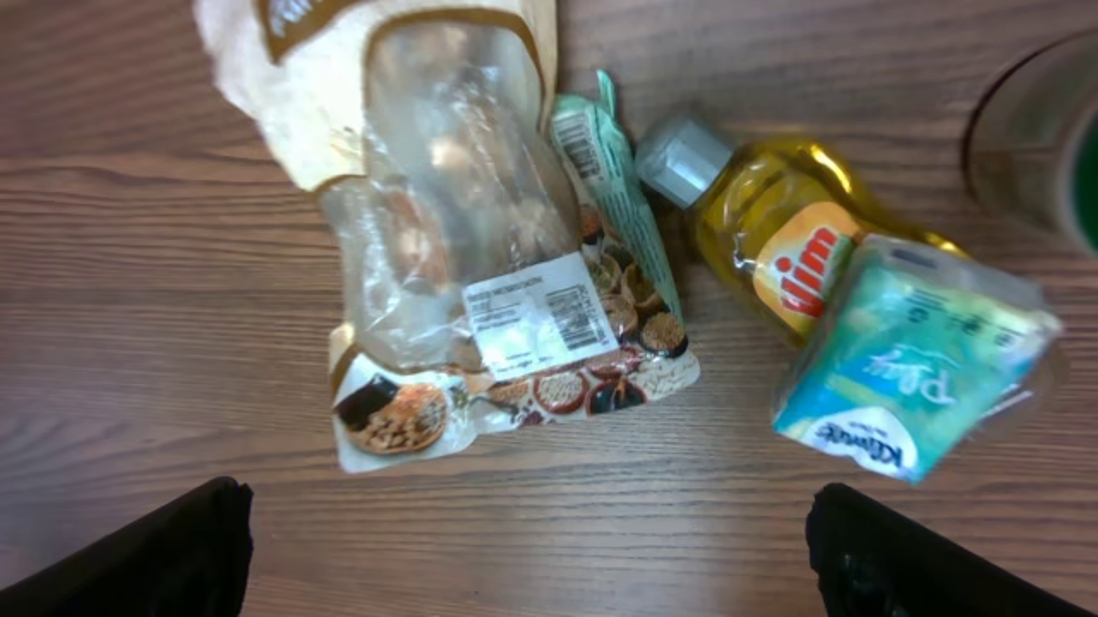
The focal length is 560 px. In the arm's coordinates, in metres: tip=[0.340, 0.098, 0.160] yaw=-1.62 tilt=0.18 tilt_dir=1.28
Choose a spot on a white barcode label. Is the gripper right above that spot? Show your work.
White barcode label: pixel (536, 321)
Going straight down, the gripper lands at: (598, 297)
Gap right in the picture ≈ -0.021 m
Gap up in the picture ≈ -0.011 m
Picture right, in the arm's axes = (cos(yaw), sin(yaw)) = (cos(-1.62), sin(-1.62)) = (-0.049, -0.999)
Picture up, in the arm's axes = (-sin(yaw), cos(yaw)) = (0.999, -0.049)
Move = gap right * picture right + gap up * picture up = -0.021 * (-0.049, -0.999) + (-0.011) * (0.999, -0.049) = (-0.010, 0.022) m
Goal = tip + move = (0.340, 0.098) + (-0.010, 0.022) = (0.330, 0.120) m
Distance to move = sqrt((-0.010)^2 + 0.022^2) = 0.024 m
Lined up (within 0.02 m)? 0.024 >= 0.02, so no
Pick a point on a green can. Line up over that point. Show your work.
Green can: pixel (1047, 139)
Going straight down, the gripper lands at: (598, 297)
Gap right in the picture ≈ 0.127 m
Gap up in the picture ≈ 0.053 m
Picture right, in the arm's axes = (cos(yaw), sin(yaw)) = (cos(-1.62), sin(-1.62)) = (-0.049, -0.999)
Picture up, in the arm's axes = (-sin(yaw), cos(yaw)) = (0.999, -0.049)
Move = gap right * picture right + gap up * picture up = 0.127 * (-0.049, -0.999) + 0.053 * (0.999, -0.049) = (0.047, -0.129) m
Goal = tip + move = (0.340, 0.098) + (0.047, -0.129) = (0.387, -0.031) m
Distance to move = sqrt(0.047^2 + (-0.129)^2) = 0.137 m
Lined up before moving (within 0.02 m)? 0.137 >= 0.02, so no
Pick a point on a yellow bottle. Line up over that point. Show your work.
Yellow bottle: pixel (776, 239)
Going straight down, the gripper lands at: (598, 297)
Gap right in the picture ≈ 0.057 m
Gap up in the picture ≈ 0.019 m
Picture right, in the arm's axes = (cos(yaw), sin(yaw)) = (cos(-1.62), sin(-1.62)) = (-0.049, -0.999)
Picture up, in the arm's axes = (-sin(yaw), cos(yaw)) = (0.999, -0.049)
Move = gap right * picture right + gap up * picture up = 0.057 * (-0.049, -0.999) + 0.019 * (0.999, -0.049) = (0.016, -0.058) m
Goal = tip + move = (0.340, 0.098) + (0.016, -0.058) = (0.356, 0.040) m
Distance to move = sqrt(0.016^2 + (-0.058)^2) = 0.060 m
Lined up before moving (within 0.02 m)? 0.060 >= 0.02, so no
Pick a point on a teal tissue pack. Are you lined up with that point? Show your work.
Teal tissue pack: pixel (901, 371)
Going straight down, the gripper lands at: (598, 297)
Gap right in the picture ≈ 0.095 m
Gap up in the picture ≈ -0.014 m
Picture right, in the arm's axes = (cos(yaw), sin(yaw)) = (cos(-1.62), sin(-1.62)) = (-0.049, -0.999)
Picture up, in the arm's axes = (-sin(yaw), cos(yaw)) = (0.999, -0.049)
Move = gap right * picture right + gap up * picture up = 0.095 * (-0.049, -0.999) + (-0.014) * (0.999, -0.049) = (-0.019, -0.094) m
Goal = tip + move = (0.340, 0.098) + (-0.019, -0.094) = (0.321, 0.004) m
Distance to move = sqrt((-0.019)^2 + (-0.094)^2) = 0.096 m
Lined up (within 0.02 m)? 0.096 >= 0.02, so no
